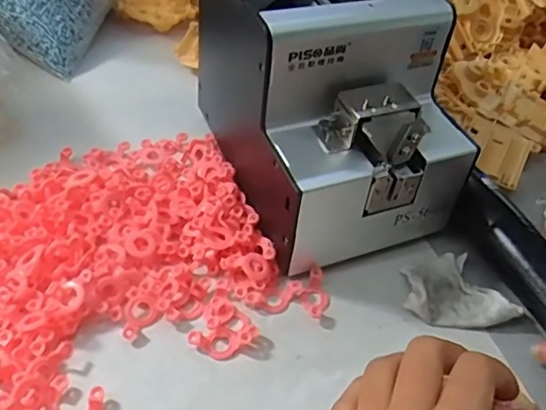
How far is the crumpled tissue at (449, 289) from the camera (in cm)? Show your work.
Edges: (403, 307), (521, 307)
Real size ≈ 7.4 cm
Size in the image = 521 − 403 = 118 px
Focal length ≈ 580 px
Distance = focal length × real size / size in the image = 580 × 7.4 / 118 = 36.4 cm
